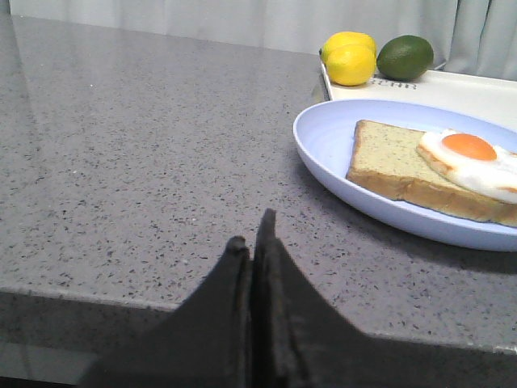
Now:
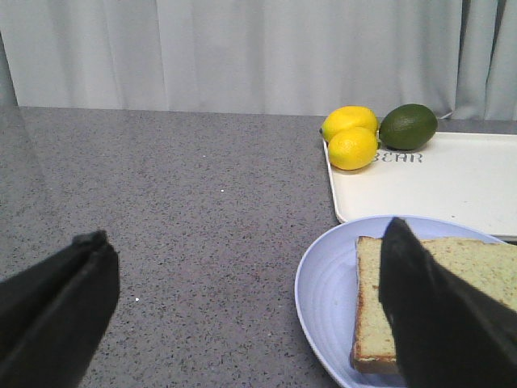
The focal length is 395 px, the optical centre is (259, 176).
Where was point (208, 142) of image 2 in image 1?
[205, 57]
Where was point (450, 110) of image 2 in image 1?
[444, 60]
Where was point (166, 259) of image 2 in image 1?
[161, 118]
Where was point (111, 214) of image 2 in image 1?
[103, 87]
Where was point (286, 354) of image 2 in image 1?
[280, 183]
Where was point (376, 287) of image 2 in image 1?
[373, 137]
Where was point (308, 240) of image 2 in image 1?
hidden
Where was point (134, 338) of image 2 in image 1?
[125, 159]
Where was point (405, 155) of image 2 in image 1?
[400, 84]
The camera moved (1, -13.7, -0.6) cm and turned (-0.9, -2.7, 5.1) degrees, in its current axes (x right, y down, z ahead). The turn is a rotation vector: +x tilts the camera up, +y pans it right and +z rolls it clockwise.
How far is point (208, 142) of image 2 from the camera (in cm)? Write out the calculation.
Same point in image 1: (205, 57)
Lens distortion: small
Corrected for the turn = (205, 57) rotated by (0.9, 2.7, -5.1) degrees = (213, 55)
Parallax in y = 55 - 142 = -87 px
Pixels from centre = 55 - 176 = -121 px
Depth = (focal length * move down - pixels from centre * move ahead) / parallax = (395 * (-13.7) - (-121) * (-0.6)) / (-87) = (-5411.5 - 72.6) / (-87) = -5484.1 / (-87) = 63.0 cm
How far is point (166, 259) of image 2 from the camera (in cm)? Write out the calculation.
Same point in image 1: (161, 118)
Lens distortion: small
Corrected for the turn = (161, 118) rotated by (0.9, 2.7, -5.1) degrees = (175, 120)
Parallax in y = 120 - 259 = -139 px
Pixels from centre = 120 - 176 = -56 px
Depth = (focal length * move down - pixels from centre * move ahead) / parallax = (395 * (-13.7) - (-56) * (-0.6)) / (-139) = (-5411.5 - 33.6) / (-139) = -5445.1 / (-139) = 39.2 cm
